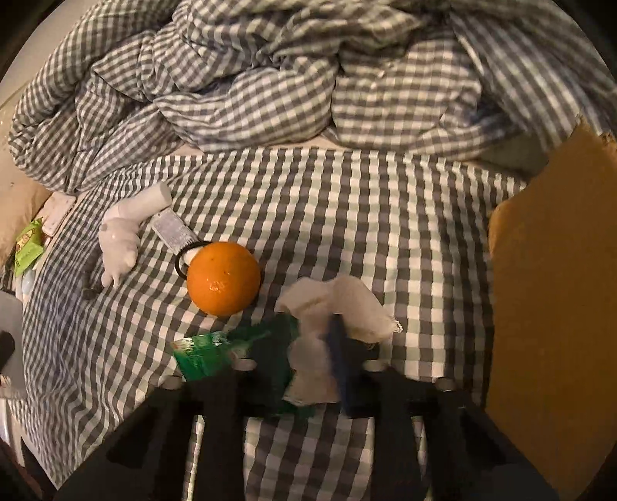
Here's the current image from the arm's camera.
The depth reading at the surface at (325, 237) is 0.197 meters.
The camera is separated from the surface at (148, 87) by 0.236 meters.
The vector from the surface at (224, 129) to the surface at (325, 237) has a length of 0.200 meters.
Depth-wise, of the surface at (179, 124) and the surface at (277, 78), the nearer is the surface at (277, 78).
